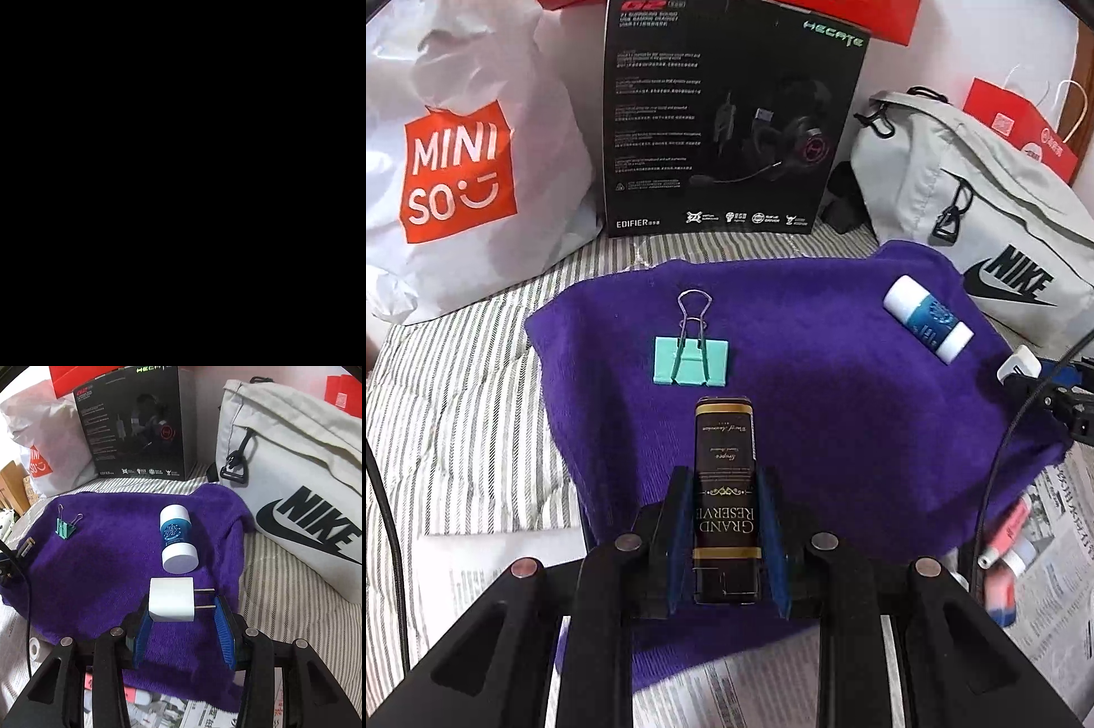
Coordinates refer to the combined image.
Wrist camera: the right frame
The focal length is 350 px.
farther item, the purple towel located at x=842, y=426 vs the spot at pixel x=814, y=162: The spot at pixel x=814, y=162
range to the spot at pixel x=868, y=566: 0.07 m
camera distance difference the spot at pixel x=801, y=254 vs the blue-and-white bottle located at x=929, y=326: 0.08 m
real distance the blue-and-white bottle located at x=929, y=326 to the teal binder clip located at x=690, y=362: 0.19 m
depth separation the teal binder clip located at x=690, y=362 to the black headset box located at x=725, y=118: 0.03 m
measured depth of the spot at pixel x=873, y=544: 0.15 m
